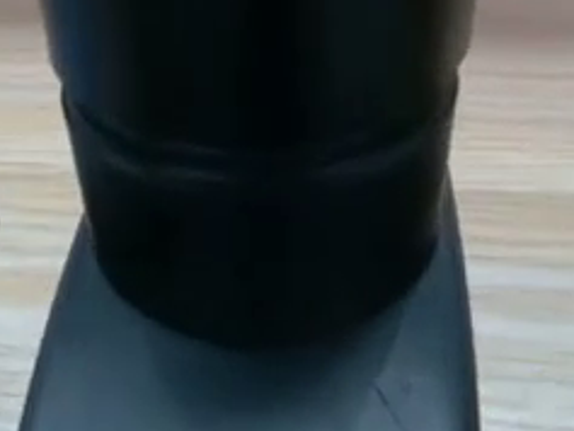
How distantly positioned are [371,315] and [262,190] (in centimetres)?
1.6

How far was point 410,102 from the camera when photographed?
2.44 inches

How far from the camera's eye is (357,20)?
0.06 m

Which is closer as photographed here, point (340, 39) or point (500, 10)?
point (340, 39)

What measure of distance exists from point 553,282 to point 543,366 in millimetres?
29

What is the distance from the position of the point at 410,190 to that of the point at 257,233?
0.044ft

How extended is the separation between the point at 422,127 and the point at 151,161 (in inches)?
0.86

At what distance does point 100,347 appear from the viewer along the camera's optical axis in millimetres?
71

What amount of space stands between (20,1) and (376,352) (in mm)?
325

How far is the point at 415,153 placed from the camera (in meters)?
0.07

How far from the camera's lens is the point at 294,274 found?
0.214 feet

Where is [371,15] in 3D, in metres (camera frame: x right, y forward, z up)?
(0.006, 0.055, 0.014)

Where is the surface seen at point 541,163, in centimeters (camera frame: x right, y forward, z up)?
(7.8, 25.1, 1.6)

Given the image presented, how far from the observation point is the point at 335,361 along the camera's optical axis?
0.221ft

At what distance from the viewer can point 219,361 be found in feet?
0.22

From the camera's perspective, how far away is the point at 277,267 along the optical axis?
0.07m

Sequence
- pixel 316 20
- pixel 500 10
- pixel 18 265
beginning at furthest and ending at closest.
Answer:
1. pixel 500 10
2. pixel 18 265
3. pixel 316 20

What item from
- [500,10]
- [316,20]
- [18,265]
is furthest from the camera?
[500,10]

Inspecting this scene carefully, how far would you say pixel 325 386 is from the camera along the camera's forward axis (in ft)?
0.22

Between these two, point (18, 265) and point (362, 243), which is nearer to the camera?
point (362, 243)

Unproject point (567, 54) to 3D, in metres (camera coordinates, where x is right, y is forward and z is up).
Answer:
(0.101, 0.295, 0.058)
